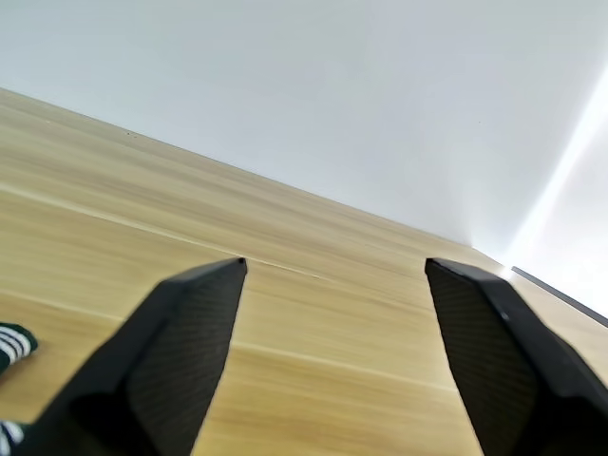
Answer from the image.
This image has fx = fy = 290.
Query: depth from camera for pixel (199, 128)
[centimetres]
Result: 52.7
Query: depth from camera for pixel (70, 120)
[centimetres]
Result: 47.6
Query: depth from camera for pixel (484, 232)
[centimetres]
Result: 68.7
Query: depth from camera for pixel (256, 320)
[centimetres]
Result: 22.0
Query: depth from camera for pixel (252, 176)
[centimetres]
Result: 57.1
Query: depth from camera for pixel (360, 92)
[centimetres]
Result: 52.8
